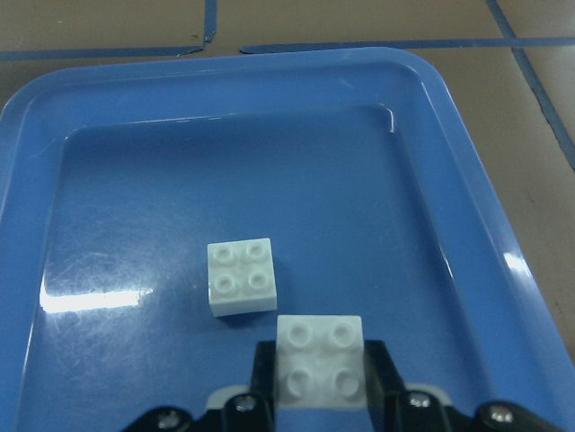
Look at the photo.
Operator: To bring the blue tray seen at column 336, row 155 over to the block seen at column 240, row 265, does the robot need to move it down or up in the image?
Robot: Down.
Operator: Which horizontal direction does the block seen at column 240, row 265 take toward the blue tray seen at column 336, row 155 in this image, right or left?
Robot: Right.
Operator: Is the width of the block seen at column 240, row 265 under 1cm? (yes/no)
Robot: No.
